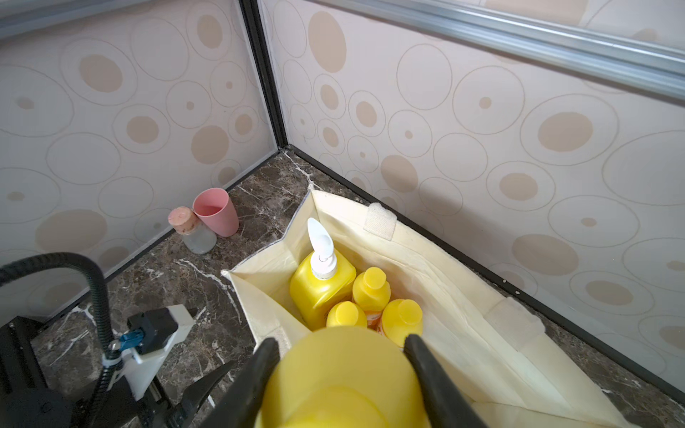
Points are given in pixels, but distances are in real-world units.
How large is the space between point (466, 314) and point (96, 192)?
2.363ft

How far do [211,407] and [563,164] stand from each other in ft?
2.268

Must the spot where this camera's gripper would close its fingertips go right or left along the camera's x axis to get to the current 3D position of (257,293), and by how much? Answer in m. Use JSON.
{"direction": "left", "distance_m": 0.094}

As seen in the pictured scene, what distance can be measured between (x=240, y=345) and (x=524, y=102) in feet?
2.054

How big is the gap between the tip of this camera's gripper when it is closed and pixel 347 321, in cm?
19.1

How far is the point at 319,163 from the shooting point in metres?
0.787

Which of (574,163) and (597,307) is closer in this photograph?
(574,163)

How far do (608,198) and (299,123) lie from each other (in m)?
0.695

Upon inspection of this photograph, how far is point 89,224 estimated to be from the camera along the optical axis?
525 millimetres

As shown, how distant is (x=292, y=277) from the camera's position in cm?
34.5

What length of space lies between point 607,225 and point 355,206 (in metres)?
0.411

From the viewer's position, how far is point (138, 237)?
0.627m

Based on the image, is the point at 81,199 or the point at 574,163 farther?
the point at 81,199

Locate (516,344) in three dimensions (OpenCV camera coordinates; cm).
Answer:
(16.9, 11.8, 23.0)

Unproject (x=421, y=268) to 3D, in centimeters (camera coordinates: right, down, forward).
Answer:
(10.2, 6.6, 30.4)

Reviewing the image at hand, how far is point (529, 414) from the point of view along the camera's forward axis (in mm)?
281

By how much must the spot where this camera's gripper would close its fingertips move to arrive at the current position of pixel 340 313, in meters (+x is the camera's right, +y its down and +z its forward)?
(-0.002, 0.059, 0.183)

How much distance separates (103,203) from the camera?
53.0 cm

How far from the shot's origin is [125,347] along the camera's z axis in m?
0.235

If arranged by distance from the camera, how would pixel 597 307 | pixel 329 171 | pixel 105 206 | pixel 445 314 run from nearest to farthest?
pixel 445 314, pixel 597 307, pixel 105 206, pixel 329 171

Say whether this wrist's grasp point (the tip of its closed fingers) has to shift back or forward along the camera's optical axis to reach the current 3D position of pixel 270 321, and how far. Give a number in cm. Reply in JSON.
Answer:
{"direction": "forward", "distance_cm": 15.8}

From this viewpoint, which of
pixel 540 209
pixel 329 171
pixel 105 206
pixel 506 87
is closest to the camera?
pixel 506 87

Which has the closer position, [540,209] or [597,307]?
[540,209]

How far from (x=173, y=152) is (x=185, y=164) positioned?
0.044 metres

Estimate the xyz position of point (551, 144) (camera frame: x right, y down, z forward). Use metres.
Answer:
(0.316, -0.095, 0.361)

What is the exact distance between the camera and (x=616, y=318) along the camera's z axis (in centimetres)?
45.5

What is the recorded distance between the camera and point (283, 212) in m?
0.654
